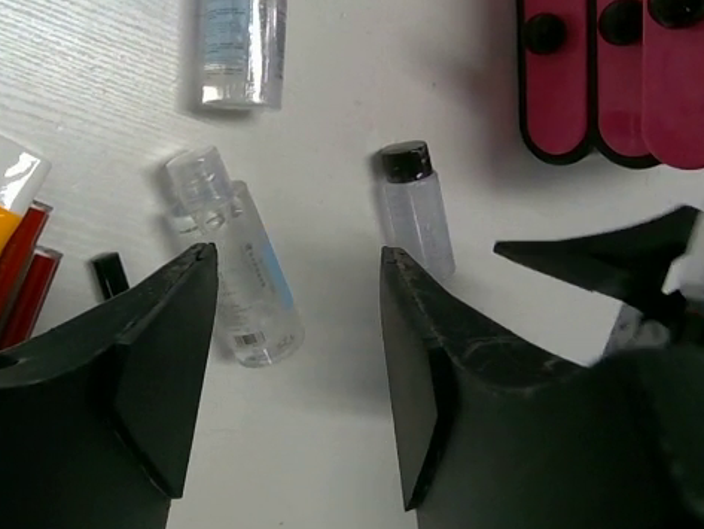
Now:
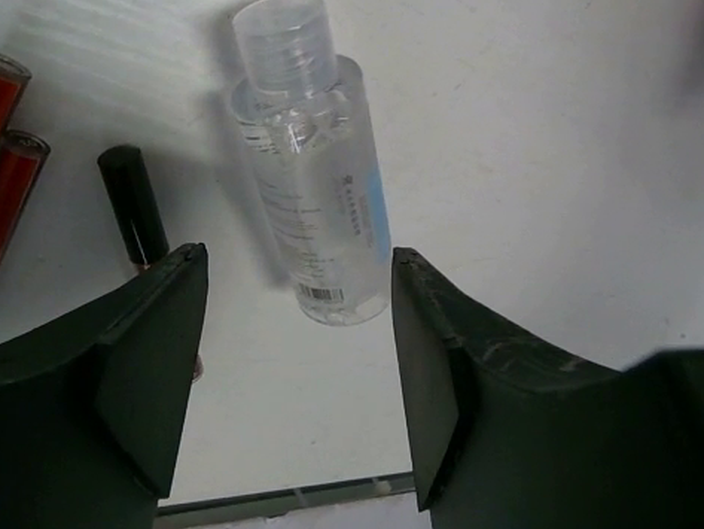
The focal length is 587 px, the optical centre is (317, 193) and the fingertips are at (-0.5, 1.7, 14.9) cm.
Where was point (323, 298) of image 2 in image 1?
[250, 342]
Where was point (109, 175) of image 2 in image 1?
[99, 268]
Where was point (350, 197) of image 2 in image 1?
[253, 259]
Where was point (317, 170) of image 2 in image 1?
[228, 242]
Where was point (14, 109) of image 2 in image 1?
[42, 229]
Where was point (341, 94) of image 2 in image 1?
[236, 197]
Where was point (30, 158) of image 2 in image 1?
[51, 258]
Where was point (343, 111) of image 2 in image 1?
[238, 205]
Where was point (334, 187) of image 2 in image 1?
[240, 252]
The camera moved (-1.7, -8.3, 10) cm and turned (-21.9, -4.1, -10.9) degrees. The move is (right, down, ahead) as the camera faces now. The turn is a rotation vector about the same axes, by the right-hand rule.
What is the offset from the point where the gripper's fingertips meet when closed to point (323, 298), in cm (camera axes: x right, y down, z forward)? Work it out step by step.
In image 1: (250, 342)
Lens distortion: small
Corrected for the turn = (250, 342) rotated by (21.9, 4.1, 10.9) degrees = (288, 104)
Parallax in y = 104 − 298 = -194 px
Pixels from centre = 104 − 193 = -89 px
Depth = (focal length × move down − pixels from centre × move ahead) / parallax = (587 × (-8.3) − (-89) × 10) / (-194) = (-4872.1 − (-890)) / (-194) = -3982.1 / (-194) = 20.5 cm
Right of the camera = (x − centre x) × depth / focal length = (323 − 317) × 20.5 / 587 = 0.2 cm
Down from the camera = (y − centre y) × depth / focal length = (298 − 193) × 20.5 / 587 = 3.7 cm
Offset = (right, down, depth) − fingertips = (0.2, 3.7, 20.5) − (-0.5, 1.7, 14.9) = (0.7, 2.0, 5.6) cm
Between the fingers? no
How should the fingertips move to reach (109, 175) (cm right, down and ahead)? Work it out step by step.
In image 1: (99, 268)
Lens distortion: small
Corrected for the turn = (99, 268) rotated by (21.9, 4.1, 10.9) degrees = (150, 2)
Parallax in y = 2 − 175 = -173 px
Pixels from centre = 2 − 193 = -191 px
Depth = (focal length × move down − pixels from centre × move ahead) / parallax = (587 × (-8.3) − (-191) × 10) / (-173) = (-4872.1 − (-1910)) / (-173) = -2962.1 / (-173) = 17.1 cm
Right of the camera = (x − centre x) × depth / focal length = (109 − 317) × 17.1 / 587 = -6.1 cm
Down from the camera = (y − centre y) × depth / focal length = (175 − 193) × 17.1 / 587 = -0.5 cm
Offset = (right, down, depth) − fingertips = (-6.1, -0.5, 17.1) − (-0.5, 1.7, 14.9) = (-5.6, -2.2, 2.2) cm
Between the fingers? no
